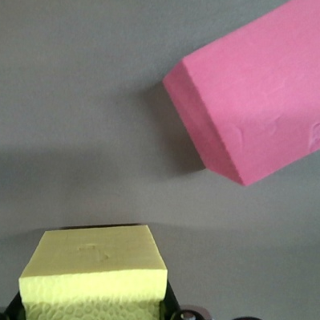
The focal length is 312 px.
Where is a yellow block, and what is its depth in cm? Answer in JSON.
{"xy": [94, 289], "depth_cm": 12.5}
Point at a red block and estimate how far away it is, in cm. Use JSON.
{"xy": [273, 85], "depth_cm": 12.2}
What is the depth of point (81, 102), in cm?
18.2
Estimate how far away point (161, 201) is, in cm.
19.1
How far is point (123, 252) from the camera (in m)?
0.146
